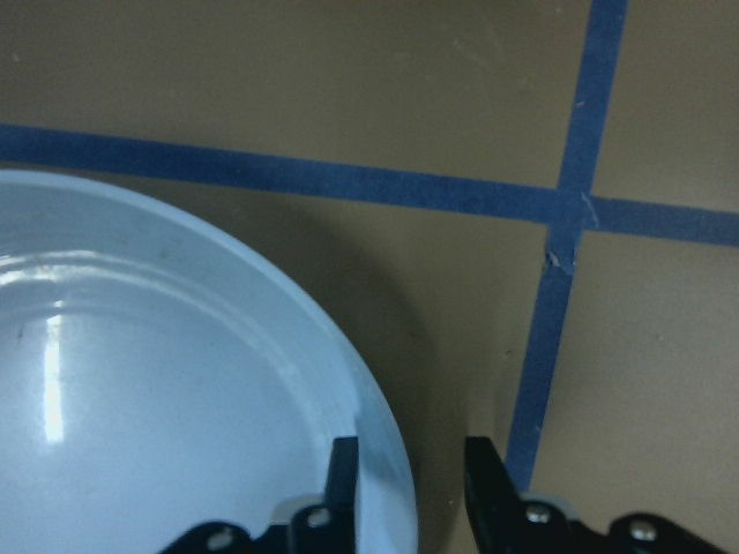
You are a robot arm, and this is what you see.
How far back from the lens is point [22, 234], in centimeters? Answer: 13.9
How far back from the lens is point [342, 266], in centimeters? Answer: 15.5
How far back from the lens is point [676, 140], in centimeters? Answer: 14.9
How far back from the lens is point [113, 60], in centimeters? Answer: 14.2
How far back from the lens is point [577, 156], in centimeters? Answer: 15.0
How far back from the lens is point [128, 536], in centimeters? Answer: 17.0
